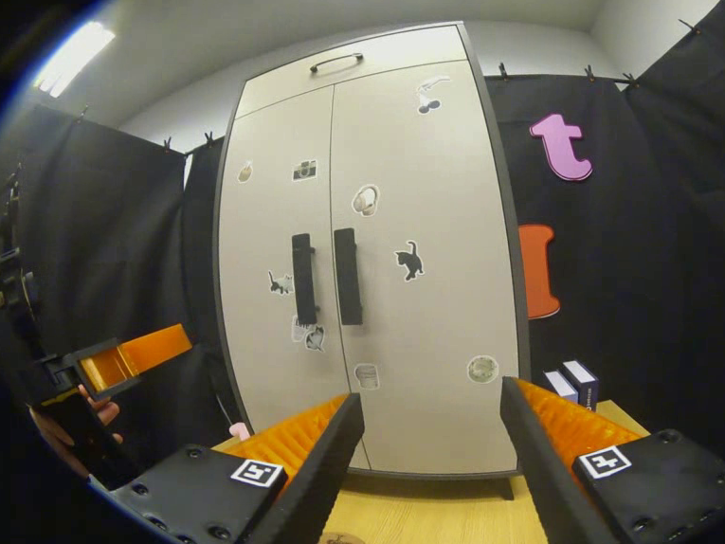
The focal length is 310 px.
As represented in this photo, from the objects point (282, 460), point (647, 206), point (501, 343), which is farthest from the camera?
point (647, 206)

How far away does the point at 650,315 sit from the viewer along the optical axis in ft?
2.004

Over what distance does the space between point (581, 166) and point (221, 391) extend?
168.5 cm

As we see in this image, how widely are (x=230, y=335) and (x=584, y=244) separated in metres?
0.955

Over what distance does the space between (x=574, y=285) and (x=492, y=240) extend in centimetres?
59.2

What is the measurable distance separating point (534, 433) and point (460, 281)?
1.015 ft

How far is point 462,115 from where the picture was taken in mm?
382

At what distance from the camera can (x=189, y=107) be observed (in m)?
1.384

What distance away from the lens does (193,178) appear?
1.012m

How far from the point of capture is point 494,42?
1.176 m

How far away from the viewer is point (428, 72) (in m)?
0.403

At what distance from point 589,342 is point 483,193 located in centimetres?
72.5

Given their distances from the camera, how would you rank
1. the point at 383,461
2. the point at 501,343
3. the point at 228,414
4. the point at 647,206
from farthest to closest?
the point at 228,414
the point at 647,206
the point at 383,461
the point at 501,343

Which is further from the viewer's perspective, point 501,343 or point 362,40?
point 362,40

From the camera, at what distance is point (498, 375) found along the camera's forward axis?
36.3 centimetres

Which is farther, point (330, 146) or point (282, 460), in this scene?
point (330, 146)

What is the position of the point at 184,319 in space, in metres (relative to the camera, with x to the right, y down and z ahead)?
(-0.707, 0.212, 1.030)

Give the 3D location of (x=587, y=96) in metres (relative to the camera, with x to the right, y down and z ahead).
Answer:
(0.773, -0.734, 0.689)

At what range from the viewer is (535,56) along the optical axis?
108.3cm

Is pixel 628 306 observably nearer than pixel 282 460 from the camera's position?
No

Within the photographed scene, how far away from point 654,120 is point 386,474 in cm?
139.4

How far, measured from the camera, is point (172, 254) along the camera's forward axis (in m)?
0.992

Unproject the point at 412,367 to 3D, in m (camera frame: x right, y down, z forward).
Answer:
(0.066, 0.153, 0.403)
